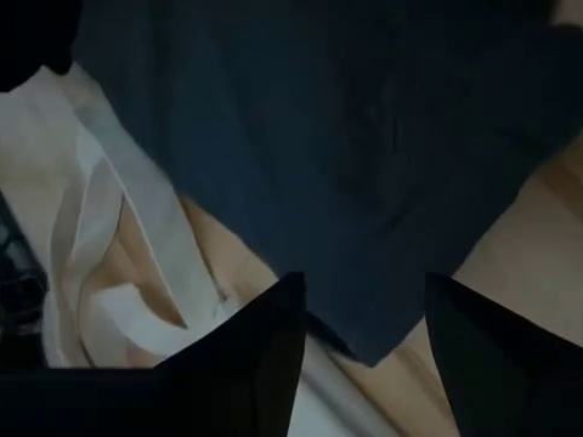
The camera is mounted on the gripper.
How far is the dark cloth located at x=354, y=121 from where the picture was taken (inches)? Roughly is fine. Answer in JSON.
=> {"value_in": 9}
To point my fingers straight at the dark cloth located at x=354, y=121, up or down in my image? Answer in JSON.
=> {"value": "up"}
